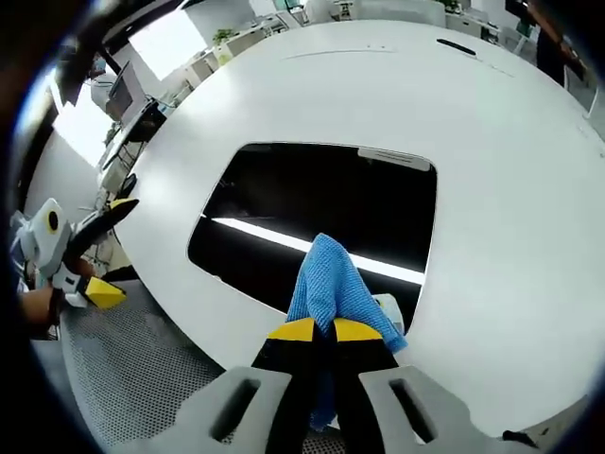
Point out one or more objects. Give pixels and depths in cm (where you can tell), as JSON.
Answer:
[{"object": "mirror", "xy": [321, 208]}, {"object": "cloth", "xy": [329, 284], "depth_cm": 10.3}]

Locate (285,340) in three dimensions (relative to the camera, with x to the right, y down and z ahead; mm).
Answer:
(-12, 50, 78)

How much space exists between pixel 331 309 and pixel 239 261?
0.10 metres

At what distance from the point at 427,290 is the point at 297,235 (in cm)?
10.9

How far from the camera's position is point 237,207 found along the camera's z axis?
190 mm

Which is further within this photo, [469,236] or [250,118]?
[250,118]

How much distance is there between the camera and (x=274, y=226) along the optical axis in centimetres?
16.8

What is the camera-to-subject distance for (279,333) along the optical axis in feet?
0.28

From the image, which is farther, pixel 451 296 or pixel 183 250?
pixel 183 250

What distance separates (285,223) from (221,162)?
0.15 meters

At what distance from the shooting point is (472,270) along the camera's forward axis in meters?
0.11

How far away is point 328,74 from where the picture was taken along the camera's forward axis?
0.26 metres

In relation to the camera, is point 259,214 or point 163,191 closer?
point 259,214

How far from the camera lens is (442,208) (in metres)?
0.14

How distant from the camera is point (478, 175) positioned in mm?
134

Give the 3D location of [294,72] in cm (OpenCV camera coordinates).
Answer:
(-3.5, -30.8, 30.0)

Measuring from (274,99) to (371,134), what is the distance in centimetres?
18.5

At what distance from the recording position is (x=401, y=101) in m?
0.19
